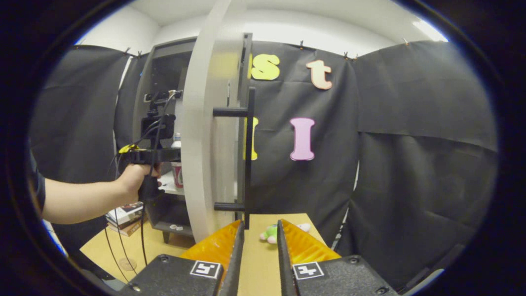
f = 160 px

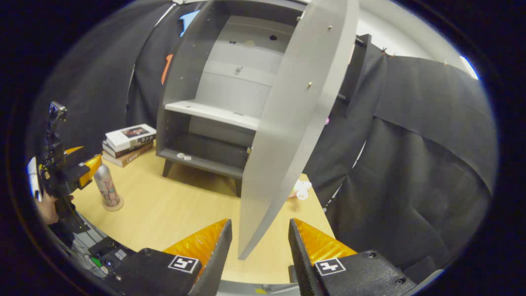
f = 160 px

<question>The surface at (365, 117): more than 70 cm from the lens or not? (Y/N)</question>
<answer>Y</answer>
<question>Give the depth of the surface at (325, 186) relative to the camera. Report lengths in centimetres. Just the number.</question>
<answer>127.9</answer>
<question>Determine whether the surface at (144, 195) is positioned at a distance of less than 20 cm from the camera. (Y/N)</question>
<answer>N</answer>
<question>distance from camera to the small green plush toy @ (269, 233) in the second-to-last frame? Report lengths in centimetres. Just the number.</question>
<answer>68.1</answer>
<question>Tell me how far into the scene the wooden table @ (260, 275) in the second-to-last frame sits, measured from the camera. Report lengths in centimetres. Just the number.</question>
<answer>42.3</answer>
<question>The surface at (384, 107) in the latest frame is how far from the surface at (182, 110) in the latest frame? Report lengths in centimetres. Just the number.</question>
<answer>127.0</answer>
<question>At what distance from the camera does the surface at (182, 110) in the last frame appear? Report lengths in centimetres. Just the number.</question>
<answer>42.8</answer>
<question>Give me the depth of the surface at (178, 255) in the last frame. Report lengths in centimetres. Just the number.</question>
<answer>6.8</answer>
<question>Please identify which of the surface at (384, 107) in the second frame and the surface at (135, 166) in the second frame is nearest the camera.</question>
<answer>surface at (135, 166) in the second frame</answer>
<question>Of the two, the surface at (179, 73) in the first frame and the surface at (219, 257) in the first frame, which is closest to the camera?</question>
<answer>surface at (219, 257) in the first frame</answer>
